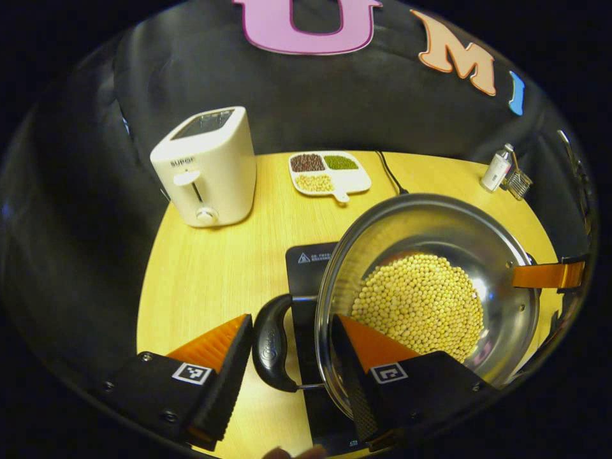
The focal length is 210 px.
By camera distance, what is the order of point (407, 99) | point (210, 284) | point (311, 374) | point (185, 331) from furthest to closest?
1. point (407, 99)
2. point (210, 284)
3. point (185, 331)
4. point (311, 374)

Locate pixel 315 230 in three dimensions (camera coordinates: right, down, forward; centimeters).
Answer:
(1.4, 0.2, 31.2)

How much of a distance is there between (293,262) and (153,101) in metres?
0.50

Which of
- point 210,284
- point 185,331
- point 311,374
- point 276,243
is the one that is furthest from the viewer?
point 276,243

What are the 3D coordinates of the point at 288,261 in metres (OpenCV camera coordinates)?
(-0.019, 0.041, 0.223)

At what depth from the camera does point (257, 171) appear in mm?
418

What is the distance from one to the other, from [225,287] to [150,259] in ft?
0.52

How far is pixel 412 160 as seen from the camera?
1.563 ft

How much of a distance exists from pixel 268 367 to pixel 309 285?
118 mm

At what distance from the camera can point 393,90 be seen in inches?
12.94

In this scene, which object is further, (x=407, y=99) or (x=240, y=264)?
(x=407, y=99)

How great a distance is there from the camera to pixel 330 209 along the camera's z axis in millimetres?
342

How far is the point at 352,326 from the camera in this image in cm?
12.0

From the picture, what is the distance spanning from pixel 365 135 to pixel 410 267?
388 millimetres

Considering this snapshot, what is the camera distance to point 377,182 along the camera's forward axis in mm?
398

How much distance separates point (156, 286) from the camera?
23.5 centimetres

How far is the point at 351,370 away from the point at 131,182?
594mm

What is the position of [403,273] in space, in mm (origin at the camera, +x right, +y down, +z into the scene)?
(113, 57, 211)

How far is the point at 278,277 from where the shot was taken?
0.848ft

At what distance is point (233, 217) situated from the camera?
302mm

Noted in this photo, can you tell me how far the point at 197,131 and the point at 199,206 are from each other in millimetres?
161

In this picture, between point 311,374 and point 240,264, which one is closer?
point 311,374

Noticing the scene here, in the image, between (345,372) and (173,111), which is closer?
(345,372)
